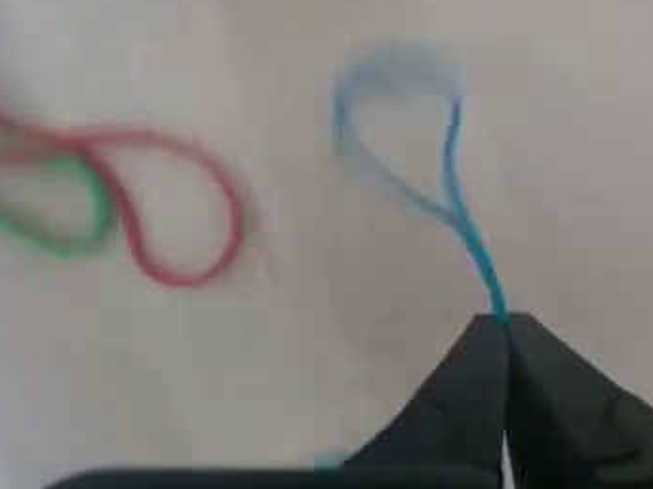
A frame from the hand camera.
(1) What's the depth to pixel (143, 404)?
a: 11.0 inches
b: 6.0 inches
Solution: b: 6.0 inches
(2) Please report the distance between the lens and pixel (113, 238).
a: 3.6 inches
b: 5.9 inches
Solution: b: 5.9 inches
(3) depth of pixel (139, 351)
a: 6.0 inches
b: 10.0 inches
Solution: a: 6.0 inches
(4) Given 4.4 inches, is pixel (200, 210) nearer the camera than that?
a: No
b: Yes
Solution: a: No
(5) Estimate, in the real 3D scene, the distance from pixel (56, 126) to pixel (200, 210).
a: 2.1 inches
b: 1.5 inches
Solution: b: 1.5 inches
